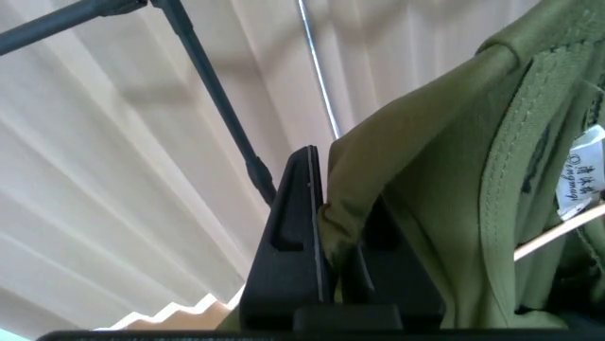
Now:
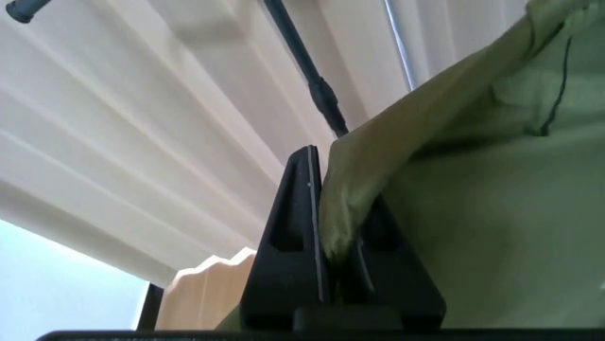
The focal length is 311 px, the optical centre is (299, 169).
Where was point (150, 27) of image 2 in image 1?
[95, 84]
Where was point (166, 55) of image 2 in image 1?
[109, 110]
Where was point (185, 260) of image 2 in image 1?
[103, 316]
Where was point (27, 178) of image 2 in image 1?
out of view
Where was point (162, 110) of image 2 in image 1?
[96, 160]
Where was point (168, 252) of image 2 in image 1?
[83, 307]
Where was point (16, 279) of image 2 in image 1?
out of view
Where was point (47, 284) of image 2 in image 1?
out of view
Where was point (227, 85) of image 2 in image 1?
[169, 144]
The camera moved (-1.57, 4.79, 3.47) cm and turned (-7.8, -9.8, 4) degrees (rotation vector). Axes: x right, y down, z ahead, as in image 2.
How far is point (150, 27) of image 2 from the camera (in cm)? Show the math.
Match in image 1: (95, 84)
Lens distortion: small
With the camera's turn undone = (95, 84) rotated by (7.8, 9.8, -4) degrees = (151, 59)
Disparity in y = 59 - 27 = 32 px
Pixels from centre = 59 - 169 = -110 px
Depth = (focal length * move down - pixels from centre * move ahead) / disparity = (311 * 4.79 - (-110) * 3.47) / 32 = (1489.69 - (-381.7)) / 32 = 1871.39 / 32 = 58.5 cm
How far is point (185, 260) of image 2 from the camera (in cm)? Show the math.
Match in image 1: (103, 316)
Lens distortion: small
With the camera's turn undone = (103, 316) rotated by (7.8, 9.8, -4) degrees = (186, 267)
Disparity in y = 267 - 260 = 7 px, too small to triangulate
Depth by eye ~ 138.7 cm
